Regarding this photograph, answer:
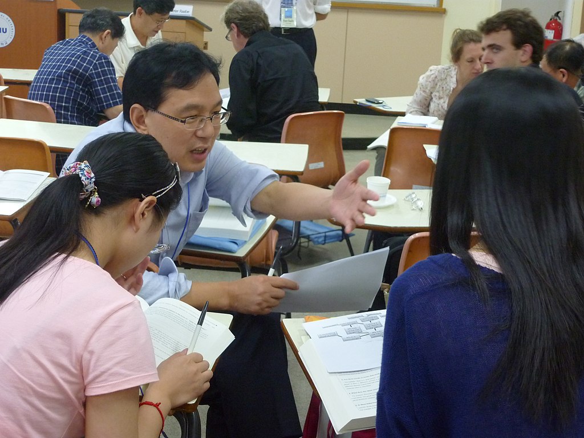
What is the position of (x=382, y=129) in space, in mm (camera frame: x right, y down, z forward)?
(1082, -1068, 7430)

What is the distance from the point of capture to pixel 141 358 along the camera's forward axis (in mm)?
1027

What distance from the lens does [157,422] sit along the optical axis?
3.73 ft

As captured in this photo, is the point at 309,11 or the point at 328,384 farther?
the point at 309,11

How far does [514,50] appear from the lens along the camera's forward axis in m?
3.41

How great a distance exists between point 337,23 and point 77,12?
10.4 ft

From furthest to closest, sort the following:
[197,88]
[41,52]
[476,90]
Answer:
1. [41,52]
2. [197,88]
3. [476,90]

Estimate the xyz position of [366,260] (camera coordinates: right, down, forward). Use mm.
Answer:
(180, 101, 1498)

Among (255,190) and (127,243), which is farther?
(255,190)

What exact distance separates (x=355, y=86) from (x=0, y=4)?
4183 mm

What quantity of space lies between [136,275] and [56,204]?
1.29 feet

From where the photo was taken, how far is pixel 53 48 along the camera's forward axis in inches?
150

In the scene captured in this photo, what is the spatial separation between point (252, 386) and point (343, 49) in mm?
6808

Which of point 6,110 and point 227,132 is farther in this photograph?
point 227,132

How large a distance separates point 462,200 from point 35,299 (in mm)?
690

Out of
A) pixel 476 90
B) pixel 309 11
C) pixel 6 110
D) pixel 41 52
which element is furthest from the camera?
pixel 41 52

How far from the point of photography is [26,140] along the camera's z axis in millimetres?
2578

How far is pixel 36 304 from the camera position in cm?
100

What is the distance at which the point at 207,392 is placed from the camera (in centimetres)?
168

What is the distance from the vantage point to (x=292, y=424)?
1657 millimetres

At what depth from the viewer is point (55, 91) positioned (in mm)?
3609

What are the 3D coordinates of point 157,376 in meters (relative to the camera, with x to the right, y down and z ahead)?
(-0.23, 0.27, 1.05)

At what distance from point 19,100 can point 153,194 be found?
2.63m
